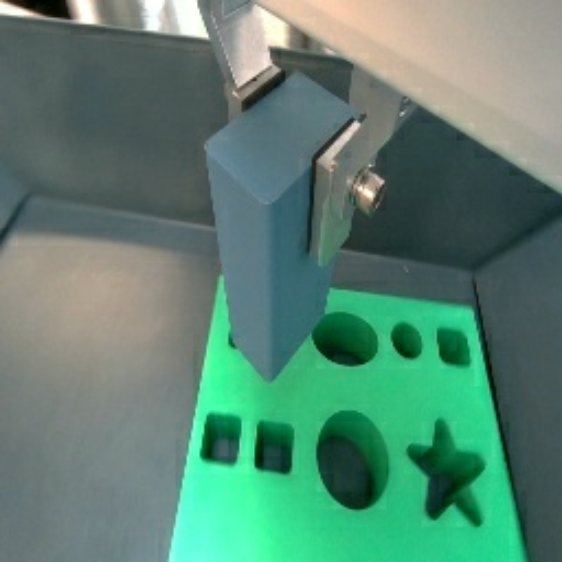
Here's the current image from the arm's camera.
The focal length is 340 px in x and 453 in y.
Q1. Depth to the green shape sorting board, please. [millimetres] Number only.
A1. 261

